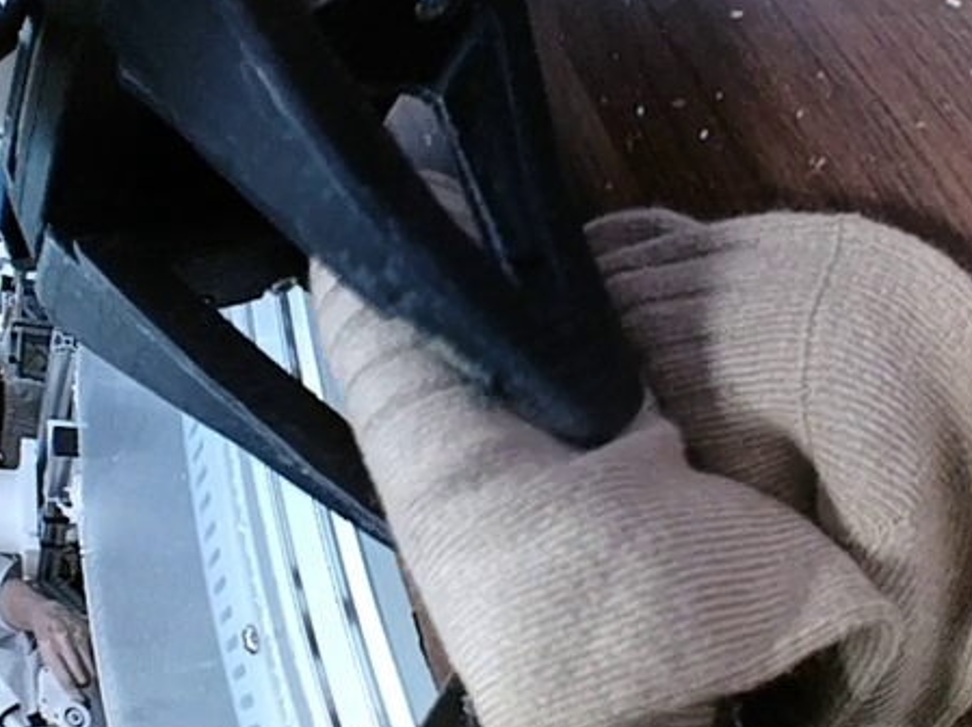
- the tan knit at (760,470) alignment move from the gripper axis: Right 1.8 centimetres, up 3.1 centimetres
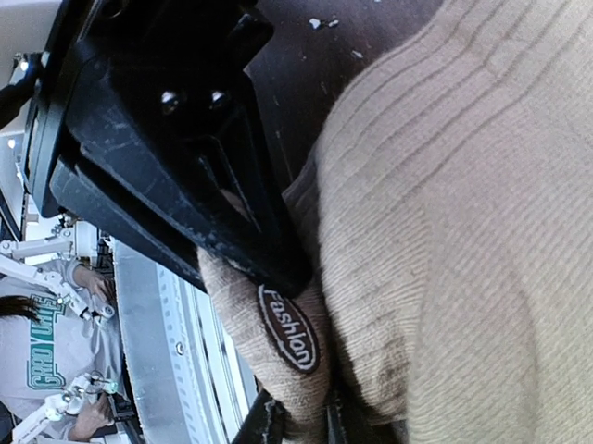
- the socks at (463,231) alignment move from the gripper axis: Right 3.2 centimetres, up 6.1 centimetres
